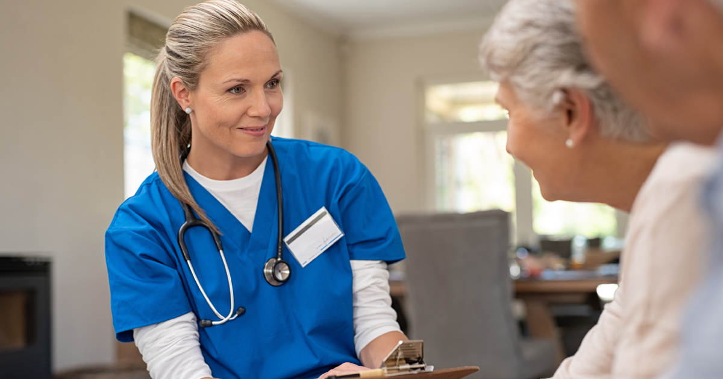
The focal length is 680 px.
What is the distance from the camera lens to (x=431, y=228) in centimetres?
260

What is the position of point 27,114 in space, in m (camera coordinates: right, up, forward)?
(-1.72, 0.38, 3.50)

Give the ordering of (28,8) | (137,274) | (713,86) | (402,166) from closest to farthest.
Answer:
(713,86) < (137,274) < (28,8) < (402,166)

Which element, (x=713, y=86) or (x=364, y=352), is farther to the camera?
(x=364, y=352)

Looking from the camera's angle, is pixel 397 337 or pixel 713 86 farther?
pixel 397 337

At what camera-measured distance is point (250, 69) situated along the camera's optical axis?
130 cm

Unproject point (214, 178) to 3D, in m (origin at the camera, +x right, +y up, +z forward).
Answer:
(-0.31, 0.02, 1.41)

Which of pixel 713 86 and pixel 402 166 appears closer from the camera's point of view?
pixel 713 86

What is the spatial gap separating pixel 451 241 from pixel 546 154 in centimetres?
183

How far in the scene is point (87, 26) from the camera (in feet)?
12.9

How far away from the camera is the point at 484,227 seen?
255cm

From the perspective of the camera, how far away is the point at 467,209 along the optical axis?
684 centimetres

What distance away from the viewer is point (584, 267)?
11.9ft

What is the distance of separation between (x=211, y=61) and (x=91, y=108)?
2.92 meters

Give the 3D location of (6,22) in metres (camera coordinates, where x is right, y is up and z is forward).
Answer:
(-1.78, 0.83, 3.39)

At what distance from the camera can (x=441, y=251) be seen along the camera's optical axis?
2607 millimetres

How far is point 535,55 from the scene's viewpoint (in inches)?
28.0

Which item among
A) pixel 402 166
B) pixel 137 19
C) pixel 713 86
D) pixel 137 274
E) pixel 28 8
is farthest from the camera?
pixel 402 166

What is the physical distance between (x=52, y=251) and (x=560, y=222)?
4576mm

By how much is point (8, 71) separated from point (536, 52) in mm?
3358

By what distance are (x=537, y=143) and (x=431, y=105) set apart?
6.28 metres

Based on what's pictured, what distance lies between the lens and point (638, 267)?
53 cm

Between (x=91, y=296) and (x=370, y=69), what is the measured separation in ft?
13.1
